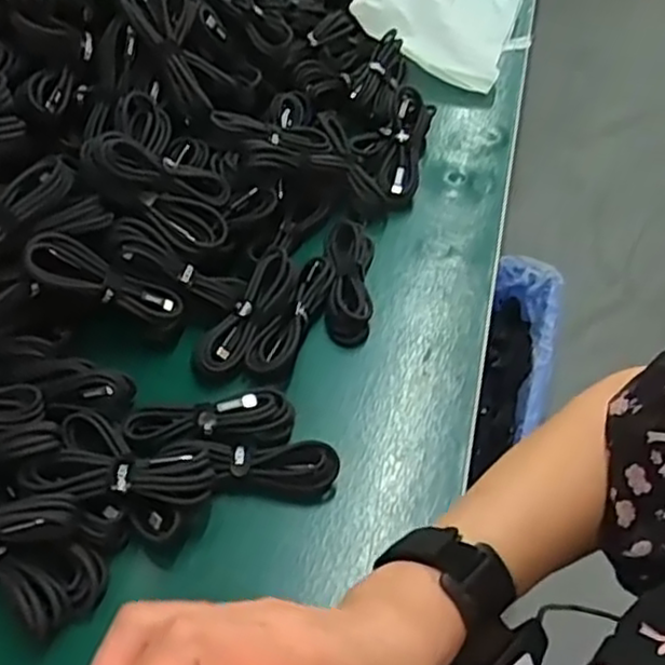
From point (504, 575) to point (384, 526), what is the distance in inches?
5.04

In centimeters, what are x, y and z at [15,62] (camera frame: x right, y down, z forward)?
(-22.8, -19.4, 54.3)

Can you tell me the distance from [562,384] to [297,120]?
1.215 m

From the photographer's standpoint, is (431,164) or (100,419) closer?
(100,419)

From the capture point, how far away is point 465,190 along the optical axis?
0.679 meters

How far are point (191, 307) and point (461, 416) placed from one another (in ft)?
0.692

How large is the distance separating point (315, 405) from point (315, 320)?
0.084 m

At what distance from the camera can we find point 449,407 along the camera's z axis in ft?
1.711

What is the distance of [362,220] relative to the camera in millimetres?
655

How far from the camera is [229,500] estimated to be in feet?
1.575

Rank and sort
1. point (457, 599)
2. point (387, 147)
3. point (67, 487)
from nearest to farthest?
point (457, 599), point (67, 487), point (387, 147)

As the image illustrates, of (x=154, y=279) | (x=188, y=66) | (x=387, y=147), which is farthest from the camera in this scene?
(x=387, y=147)

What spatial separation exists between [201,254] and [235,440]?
148 millimetres

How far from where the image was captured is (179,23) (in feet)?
2.035

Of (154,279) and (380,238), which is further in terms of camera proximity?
(380,238)

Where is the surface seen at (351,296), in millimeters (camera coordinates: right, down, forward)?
(14, -27, 572)

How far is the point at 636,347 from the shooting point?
1.758 meters

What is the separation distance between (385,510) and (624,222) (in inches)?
60.97

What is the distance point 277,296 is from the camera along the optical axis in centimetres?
55.1

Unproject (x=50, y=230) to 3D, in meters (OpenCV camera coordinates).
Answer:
(-0.188, -0.068, 0.498)

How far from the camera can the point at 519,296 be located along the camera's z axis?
1.390 m

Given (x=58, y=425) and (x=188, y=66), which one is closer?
(x=58, y=425)

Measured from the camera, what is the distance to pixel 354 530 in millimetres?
458
